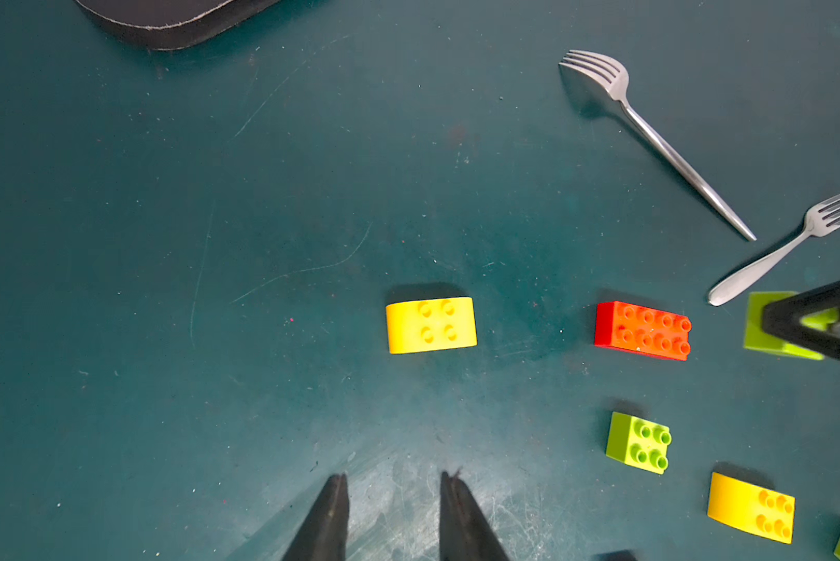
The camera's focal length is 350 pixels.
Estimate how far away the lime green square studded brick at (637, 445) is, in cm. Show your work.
Real size ≈ 3.1 cm
Endpoints: (632, 465), (645, 420)
Size in pixels = sqrt((645 - 632)^2 + (465 - 420)^2) = 47 px
Depth = focal length * real size / size in pixels = 350 * 3.1 / 47 = 23.1 cm
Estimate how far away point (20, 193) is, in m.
0.219
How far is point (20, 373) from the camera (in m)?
0.208
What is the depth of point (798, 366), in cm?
30.1
